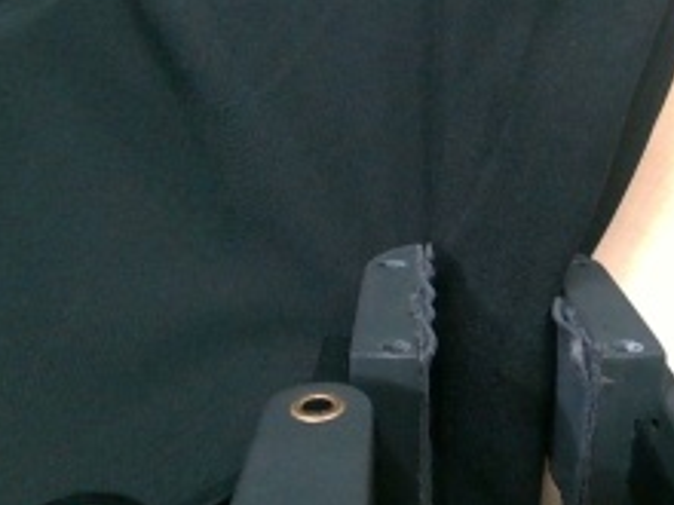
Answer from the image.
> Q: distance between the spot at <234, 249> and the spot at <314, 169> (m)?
around 0.024 m
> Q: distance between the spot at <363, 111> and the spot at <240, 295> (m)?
around 0.047 m
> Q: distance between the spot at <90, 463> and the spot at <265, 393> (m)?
around 0.037 m
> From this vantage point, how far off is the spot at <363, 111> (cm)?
around 14.5 cm
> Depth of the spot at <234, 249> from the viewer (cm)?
around 14.6 cm
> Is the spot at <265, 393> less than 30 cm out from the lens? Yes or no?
yes
